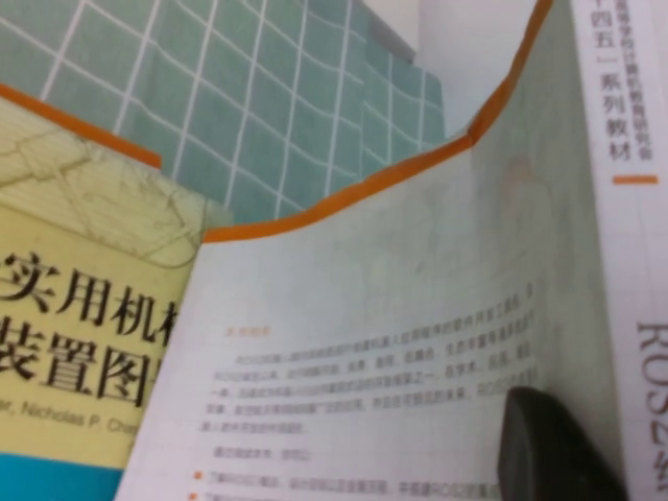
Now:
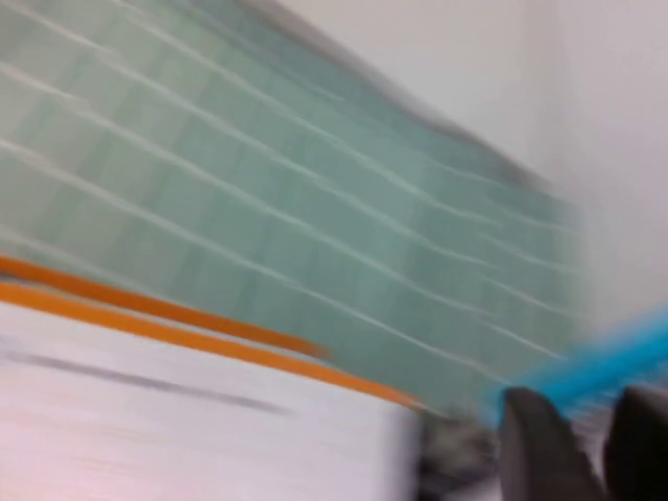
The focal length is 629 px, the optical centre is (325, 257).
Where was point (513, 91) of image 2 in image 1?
out of view
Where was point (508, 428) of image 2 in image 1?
on the gripper
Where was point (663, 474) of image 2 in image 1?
on the gripper
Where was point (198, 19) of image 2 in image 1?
out of view
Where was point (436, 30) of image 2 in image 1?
out of view
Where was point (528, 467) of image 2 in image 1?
on the gripper
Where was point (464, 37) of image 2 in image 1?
out of view
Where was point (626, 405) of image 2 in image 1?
on the gripper
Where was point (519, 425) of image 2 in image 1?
on the gripper
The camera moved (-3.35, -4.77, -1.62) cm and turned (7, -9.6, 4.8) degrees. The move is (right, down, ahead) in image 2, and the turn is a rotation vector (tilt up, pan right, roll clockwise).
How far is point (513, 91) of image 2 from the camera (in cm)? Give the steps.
Same point in image 1: out of view, so can't triangulate
Estimated depth ≈ 60.1 cm
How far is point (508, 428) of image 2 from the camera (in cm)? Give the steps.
Same point in image 1: it moves with the camera, so can't triangulate
Estimated depth ≈ 10.1 cm
